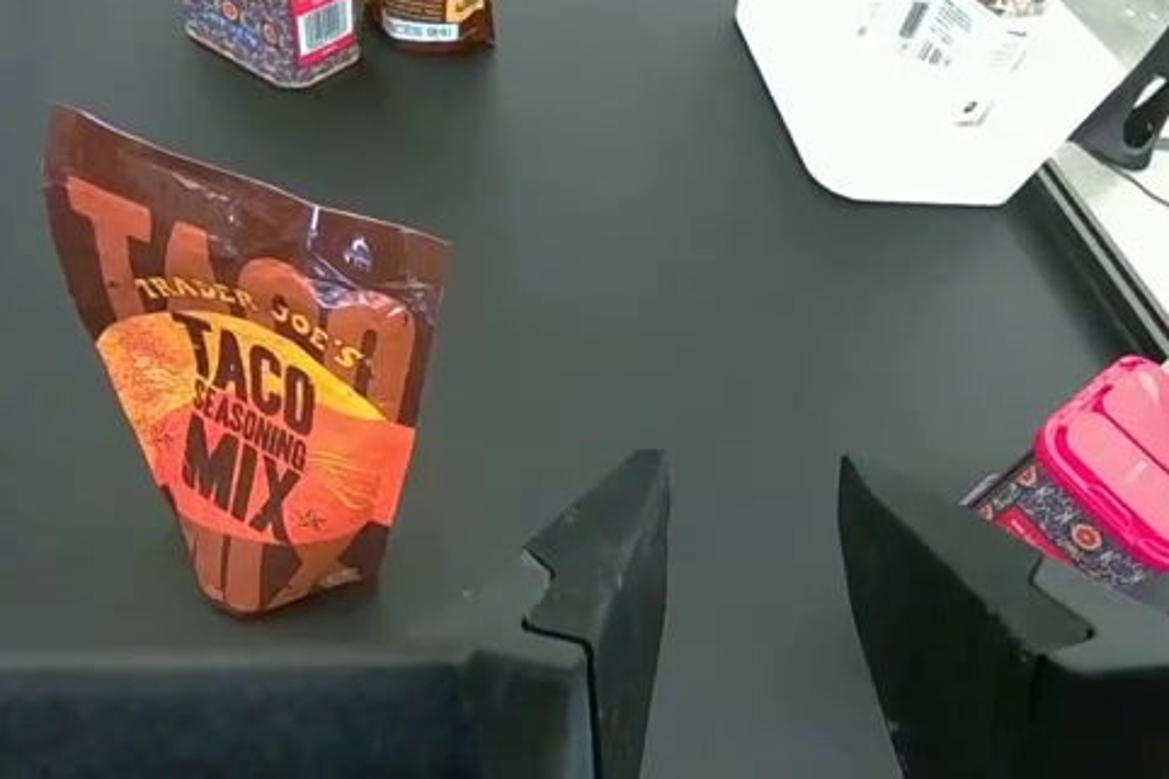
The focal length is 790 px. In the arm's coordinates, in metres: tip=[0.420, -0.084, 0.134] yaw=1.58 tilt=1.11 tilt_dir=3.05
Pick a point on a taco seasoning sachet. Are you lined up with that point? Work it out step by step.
Taco seasoning sachet: pixel (253, 294)
Spot straight below the gripper: (611, 754)
Gap right in the image ≈ -0.090 m
Gap up in the image ≈ 0.049 m
Image right, in the arm's axes = (cos(yaw), sin(yaw)) = (cos(1.58), sin(1.58)) = (-0.009, 1.000)
Image up, in the arm's axes = (-sin(yaw), cos(yaw)) = (-1.000, -0.009)
Move = gap right * image right + gap up * image up = -0.090 * (-0.009, 1.000) + 0.049 * (-1.000, -0.009) = (-0.048, -0.090) m
New position = tip + move = (0.420, -0.084) + (-0.048, -0.090) = (0.372, -0.174) m
Length of the move = sqrt((-0.048)^2 + (-0.090)^2) = 0.102 m
Lined up (within 0.02 m)? 0.102 >= 0.02, so no
